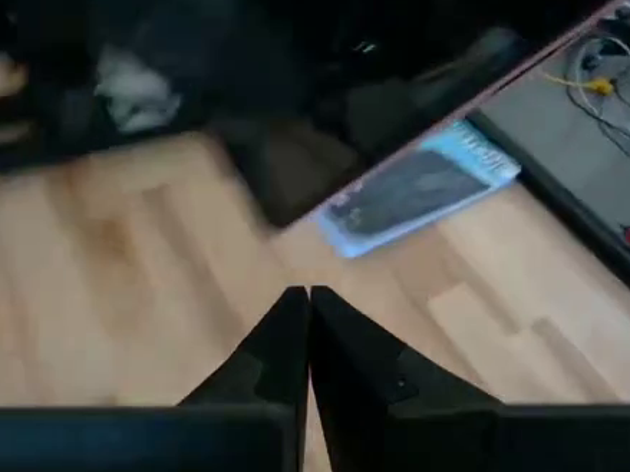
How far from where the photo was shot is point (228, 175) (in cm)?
38.7

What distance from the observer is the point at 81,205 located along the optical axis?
0.332 m

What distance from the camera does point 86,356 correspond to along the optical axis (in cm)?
27.0

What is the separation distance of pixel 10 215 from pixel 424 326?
308 mm

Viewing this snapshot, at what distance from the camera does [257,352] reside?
70mm

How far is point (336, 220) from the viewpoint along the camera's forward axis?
1.243 feet

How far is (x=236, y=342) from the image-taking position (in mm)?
301

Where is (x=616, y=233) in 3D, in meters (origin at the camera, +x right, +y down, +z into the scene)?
(0.268, -0.003, 0.444)

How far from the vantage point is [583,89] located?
8.570ft

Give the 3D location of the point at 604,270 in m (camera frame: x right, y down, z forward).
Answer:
(0.250, 0.030, 0.430)

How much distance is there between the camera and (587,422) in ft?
0.123

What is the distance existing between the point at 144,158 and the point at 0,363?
0.188 metres

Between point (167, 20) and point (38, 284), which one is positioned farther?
point (38, 284)

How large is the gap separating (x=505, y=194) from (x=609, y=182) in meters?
2.006

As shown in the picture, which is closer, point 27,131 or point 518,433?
point 518,433

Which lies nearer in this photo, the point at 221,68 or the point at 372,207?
the point at 221,68

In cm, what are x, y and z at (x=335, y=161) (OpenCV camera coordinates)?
(0.6, -2.4, 15.2)

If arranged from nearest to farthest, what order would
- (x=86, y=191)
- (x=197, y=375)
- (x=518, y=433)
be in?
(x=518, y=433) < (x=197, y=375) < (x=86, y=191)

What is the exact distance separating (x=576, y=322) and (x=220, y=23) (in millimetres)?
362

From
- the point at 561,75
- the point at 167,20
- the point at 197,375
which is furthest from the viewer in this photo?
the point at 561,75

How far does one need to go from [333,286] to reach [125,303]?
0.147 meters

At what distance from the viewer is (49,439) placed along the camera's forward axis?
0.033m

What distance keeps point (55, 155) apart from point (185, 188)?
104mm
